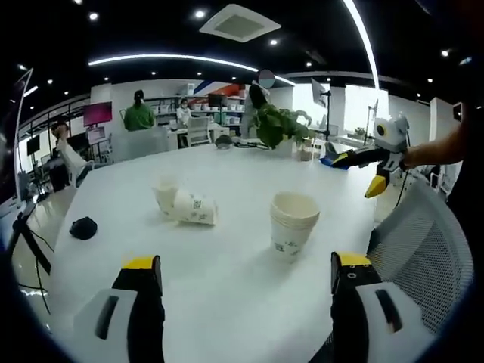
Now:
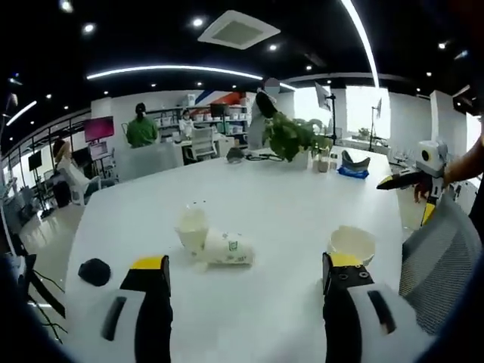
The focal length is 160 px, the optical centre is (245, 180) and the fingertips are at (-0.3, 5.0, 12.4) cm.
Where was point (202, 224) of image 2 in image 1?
[173, 185]
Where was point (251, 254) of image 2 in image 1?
[212, 213]
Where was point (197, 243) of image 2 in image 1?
[169, 202]
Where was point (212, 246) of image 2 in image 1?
[180, 204]
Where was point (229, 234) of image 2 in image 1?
[196, 195]
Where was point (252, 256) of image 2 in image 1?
[213, 215]
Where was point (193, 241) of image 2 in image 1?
[165, 201]
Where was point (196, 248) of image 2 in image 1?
[168, 207]
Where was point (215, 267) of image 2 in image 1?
[184, 225]
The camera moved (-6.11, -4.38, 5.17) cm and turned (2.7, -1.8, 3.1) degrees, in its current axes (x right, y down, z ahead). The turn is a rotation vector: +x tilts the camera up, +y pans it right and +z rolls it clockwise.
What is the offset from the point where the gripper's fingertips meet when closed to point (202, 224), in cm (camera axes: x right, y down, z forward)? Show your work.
In image 1: (173, 185)
Lens distortion: small
With the camera's turn undone = (173, 185) rotated by (-2.7, 1.8, -3.1) degrees = (179, 196)
Parallax in y = 196 - 224 = -28 px
Pixels from centre = 196 - 180 = 16 px
Depth = (focal length * move down - pixels from centre * move ahead) / parallax = (160 * (-4.38) - 16 * 5.17) / (-28) = (-700.8 - 82.72) / (-28) = -783.52 / (-28) = 28.0 cm
Right of the camera ~ -8.0 cm
Down from the camera ~ 7.9 cm
Offset = (right, down, depth) - fingertips = (-8.0, 7.9, 28.0) - (-0.3, 5.0, 12.4) = (-7.7, 2.9, 15.6) cm
Would the fingertips close on that exact spot? no
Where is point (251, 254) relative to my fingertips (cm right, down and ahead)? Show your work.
In image 1: (212, 213)
Lens distortion: small
With the camera's turn undone = (212, 213) rotated by (-2.7, 1.8, -3.1) degrees = (219, 222)
Parallax in x = 219 - 251 = -32 px
Pixels from centre = 219 - 245 = -26 px
Depth = (focal length * move right - pixels from centre * move ahead) / parallax = (160 * (-6.11) - (-26) * 5.17) / (-32) = (-977.6 - (-134.42)) / (-32) = -843.18 / (-32) = 26.3 cm
Right of the camera ~ 1.1 cm
Down from the camera ~ 13.1 cm
Offset = (right, down, depth) - fingertips = (1.1, 13.1, 26.3) - (-0.3, 5.0, 12.4) = (1.4, 8.1, 13.9) cm
Would the fingertips close on that exact spot? no
